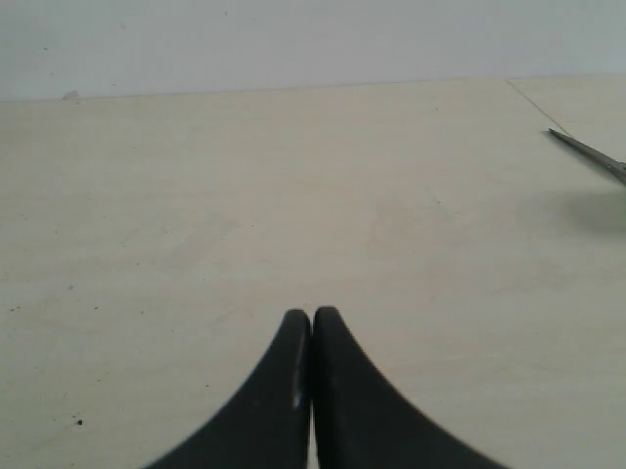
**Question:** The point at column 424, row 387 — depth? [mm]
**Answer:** 289 mm

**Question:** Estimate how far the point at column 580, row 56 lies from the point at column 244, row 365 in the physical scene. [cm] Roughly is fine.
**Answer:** 67 cm

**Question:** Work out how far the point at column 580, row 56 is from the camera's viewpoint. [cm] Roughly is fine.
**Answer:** 70 cm

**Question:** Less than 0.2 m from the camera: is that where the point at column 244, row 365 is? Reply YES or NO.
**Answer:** NO

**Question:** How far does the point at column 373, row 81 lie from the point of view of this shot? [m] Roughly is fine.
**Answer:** 0.69 m

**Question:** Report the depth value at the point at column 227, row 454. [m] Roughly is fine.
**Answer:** 0.06 m

